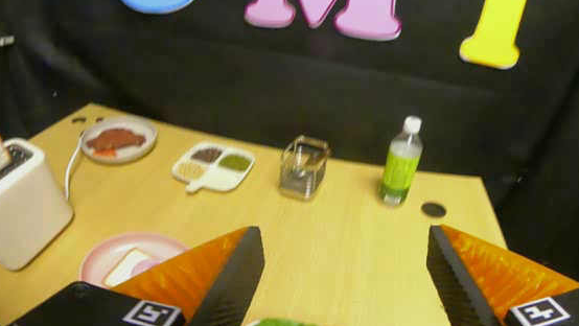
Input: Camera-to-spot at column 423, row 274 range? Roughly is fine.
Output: 515 mm
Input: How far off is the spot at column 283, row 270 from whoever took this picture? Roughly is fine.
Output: 534 mm
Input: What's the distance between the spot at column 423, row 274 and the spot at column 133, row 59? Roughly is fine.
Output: 912 mm
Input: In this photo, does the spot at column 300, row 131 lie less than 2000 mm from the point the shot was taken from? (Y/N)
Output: Y
